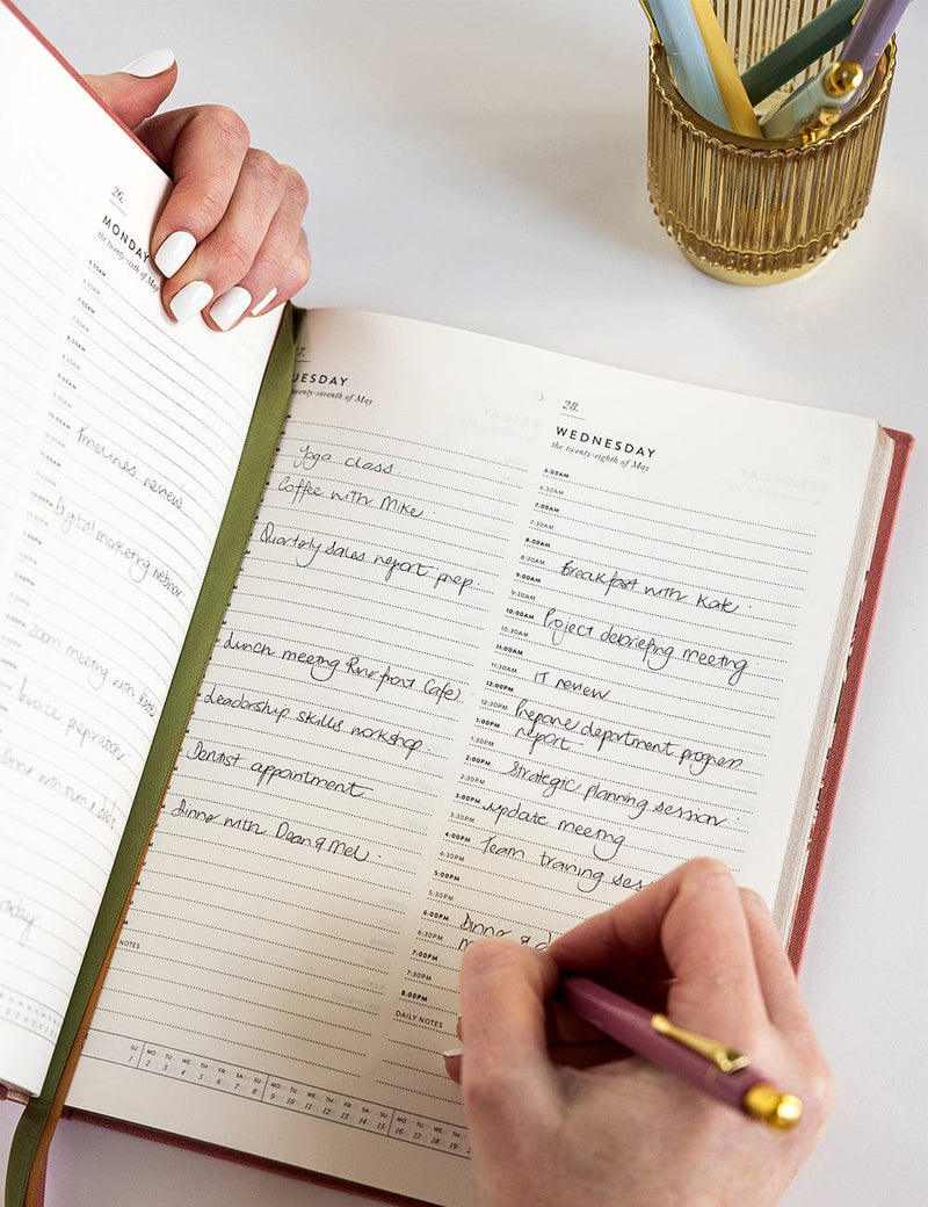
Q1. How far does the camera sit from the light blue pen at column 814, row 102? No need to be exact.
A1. About 22 inches

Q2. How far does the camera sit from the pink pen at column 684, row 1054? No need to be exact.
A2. About 18 inches

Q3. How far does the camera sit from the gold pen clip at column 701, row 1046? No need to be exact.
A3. About 17 inches

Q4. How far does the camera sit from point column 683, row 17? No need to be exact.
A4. About 22 inches

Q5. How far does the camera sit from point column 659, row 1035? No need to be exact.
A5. About 18 inches

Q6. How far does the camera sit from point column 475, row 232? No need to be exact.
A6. About 26 inches

